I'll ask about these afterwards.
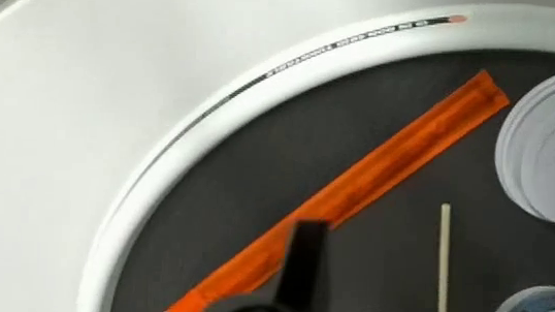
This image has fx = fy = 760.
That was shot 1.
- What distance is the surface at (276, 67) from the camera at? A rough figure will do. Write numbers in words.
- Fifteen inches.
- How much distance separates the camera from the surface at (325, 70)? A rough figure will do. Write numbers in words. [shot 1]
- Fourteen inches.
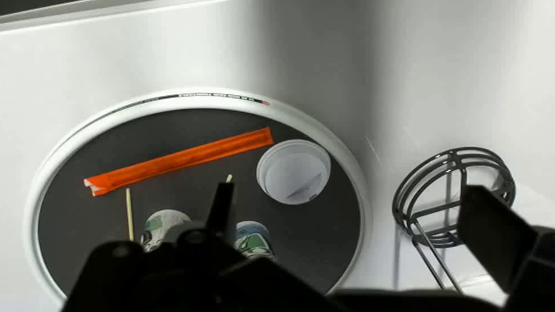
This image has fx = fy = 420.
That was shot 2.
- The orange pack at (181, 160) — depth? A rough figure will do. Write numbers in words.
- Nineteen inches.
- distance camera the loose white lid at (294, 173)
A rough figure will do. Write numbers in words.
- Twenty inches.
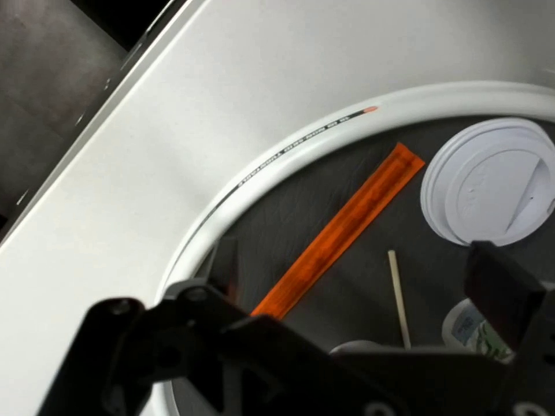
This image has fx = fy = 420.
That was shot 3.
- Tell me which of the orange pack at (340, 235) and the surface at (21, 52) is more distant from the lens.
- The surface at (21, 52).
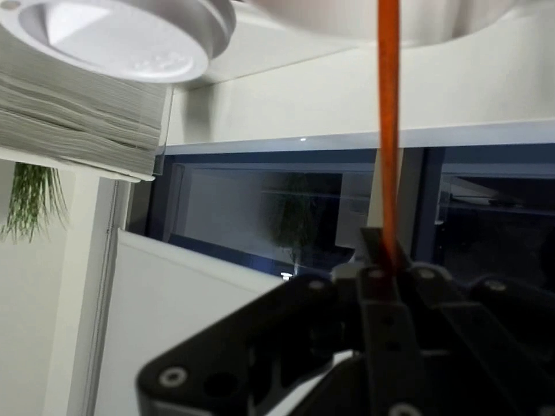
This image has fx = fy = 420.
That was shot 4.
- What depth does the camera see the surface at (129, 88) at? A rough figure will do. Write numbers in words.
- Twenty-four inches.
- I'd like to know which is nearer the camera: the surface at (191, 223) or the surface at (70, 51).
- The surface at (70, 51).
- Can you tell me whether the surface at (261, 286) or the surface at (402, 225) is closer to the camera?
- The surface at (402, 225).
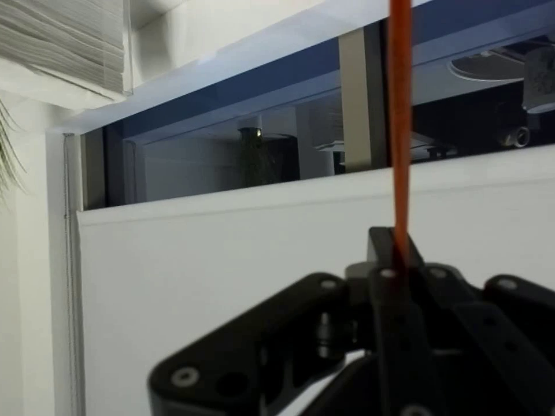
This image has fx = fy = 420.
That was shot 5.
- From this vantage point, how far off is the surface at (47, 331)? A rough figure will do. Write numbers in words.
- Forty-six inches.
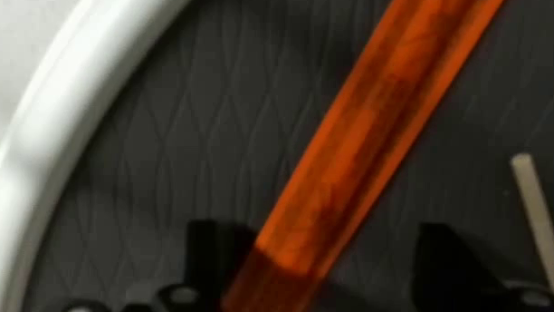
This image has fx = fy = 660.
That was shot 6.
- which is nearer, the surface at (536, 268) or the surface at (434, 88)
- The surface at (434, 88).
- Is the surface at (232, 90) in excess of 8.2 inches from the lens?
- No.
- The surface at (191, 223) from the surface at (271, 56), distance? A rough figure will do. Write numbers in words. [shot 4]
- Thirty-four inches.
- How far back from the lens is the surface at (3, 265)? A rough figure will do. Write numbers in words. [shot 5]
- Forty-eight inches.
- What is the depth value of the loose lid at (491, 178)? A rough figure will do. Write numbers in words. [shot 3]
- Eleven inches.
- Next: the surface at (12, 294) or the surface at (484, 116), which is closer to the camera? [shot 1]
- The surface at (484, 116).
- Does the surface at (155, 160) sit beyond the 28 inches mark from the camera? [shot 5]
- Yes.
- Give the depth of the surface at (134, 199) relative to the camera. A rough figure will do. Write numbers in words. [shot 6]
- Seven inches.
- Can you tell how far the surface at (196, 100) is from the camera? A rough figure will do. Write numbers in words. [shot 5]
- Forty-one inches.
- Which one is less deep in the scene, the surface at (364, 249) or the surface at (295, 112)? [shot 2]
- The surface at (295, 112).
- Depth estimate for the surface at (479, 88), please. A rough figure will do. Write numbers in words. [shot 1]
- Fourteen inches.
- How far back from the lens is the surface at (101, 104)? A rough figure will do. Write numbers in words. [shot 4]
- Twenty-three inches.
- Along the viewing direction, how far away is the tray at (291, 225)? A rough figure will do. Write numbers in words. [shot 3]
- Eleven inches.
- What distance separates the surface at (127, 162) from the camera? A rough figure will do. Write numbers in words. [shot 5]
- Fifty-two inches.
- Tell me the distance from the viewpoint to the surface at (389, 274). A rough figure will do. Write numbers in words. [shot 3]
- Twelve inches.
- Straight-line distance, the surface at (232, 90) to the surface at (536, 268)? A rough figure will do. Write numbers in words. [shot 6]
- Four inches.
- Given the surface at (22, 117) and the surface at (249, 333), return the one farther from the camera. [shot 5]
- The surface at (22, 117).
